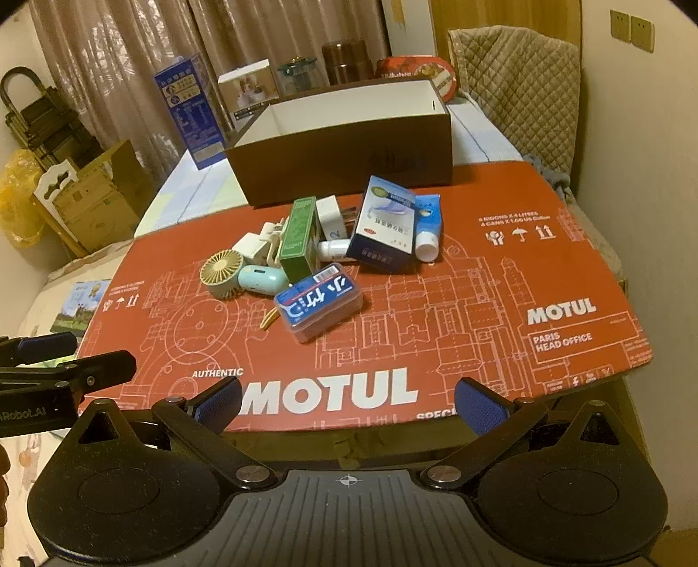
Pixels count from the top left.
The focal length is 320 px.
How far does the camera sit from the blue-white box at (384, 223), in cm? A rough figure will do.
About 36 cm
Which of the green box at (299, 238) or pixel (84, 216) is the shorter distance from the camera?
The green box at (299, 238)
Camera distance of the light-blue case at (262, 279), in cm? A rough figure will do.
About 38 cm
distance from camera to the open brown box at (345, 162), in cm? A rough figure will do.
About 45 cm
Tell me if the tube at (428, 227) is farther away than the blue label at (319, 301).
Yes
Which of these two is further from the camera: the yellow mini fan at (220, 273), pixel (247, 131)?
Pixel (247, 131)
